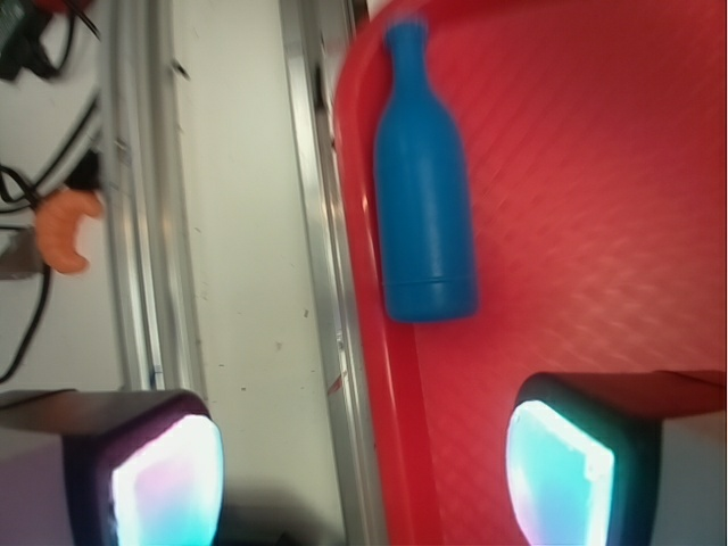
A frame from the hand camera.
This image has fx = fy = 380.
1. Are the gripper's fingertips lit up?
Yes, both fingertips are glowing.
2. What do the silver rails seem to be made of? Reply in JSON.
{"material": "metal"}
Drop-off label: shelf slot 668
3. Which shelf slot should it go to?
It should go to shelf slot 668.
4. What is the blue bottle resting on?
The blue bottle is resting on a red tray-like surface, by its raised edge.
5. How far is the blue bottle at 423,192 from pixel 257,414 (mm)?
130
